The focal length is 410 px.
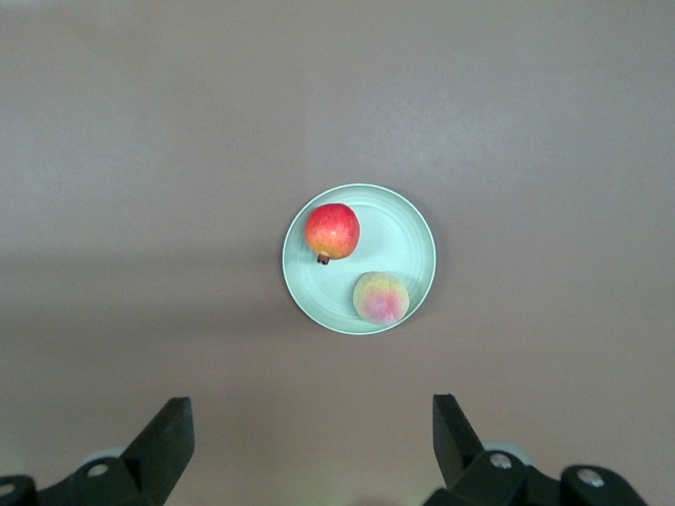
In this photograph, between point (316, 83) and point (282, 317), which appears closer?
point (316, 83)

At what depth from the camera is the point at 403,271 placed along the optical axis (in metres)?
0.615

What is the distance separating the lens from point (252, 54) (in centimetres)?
58.1

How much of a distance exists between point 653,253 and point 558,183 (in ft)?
0.584

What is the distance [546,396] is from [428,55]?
54.9 cm

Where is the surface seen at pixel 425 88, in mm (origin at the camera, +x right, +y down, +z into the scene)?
(121, -237, 578)

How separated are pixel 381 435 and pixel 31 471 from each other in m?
0.608

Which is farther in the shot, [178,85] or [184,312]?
[184,312]

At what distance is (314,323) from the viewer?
639 millimetres

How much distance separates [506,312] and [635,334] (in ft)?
0.655

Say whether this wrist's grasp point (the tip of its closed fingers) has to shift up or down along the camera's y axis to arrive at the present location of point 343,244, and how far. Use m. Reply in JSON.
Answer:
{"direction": "up", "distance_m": 0.074}

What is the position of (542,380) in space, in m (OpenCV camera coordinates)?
(0.318, 0.197, 0.636)

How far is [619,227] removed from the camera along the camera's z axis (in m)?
0.594

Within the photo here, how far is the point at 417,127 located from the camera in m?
0.586

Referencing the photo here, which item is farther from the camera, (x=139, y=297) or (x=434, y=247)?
(x=139, y=297)

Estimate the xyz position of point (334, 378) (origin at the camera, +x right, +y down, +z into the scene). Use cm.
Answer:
(-0.8, 19.9, 65.1)

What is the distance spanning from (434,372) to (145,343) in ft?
1.527

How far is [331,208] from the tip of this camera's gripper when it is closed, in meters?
0.398

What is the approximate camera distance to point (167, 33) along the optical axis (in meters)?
0.583

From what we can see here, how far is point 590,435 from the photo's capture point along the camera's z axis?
2.119 ft

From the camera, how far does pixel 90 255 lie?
25.06 inches

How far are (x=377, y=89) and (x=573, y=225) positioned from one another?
13.75 inches

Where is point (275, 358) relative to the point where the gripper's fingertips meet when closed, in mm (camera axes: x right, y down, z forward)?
(-92, 107, 487)

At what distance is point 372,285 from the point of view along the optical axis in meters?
0.572

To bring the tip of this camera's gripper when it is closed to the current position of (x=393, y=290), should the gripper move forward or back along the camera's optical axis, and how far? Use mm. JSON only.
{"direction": "forward", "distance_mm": 402}
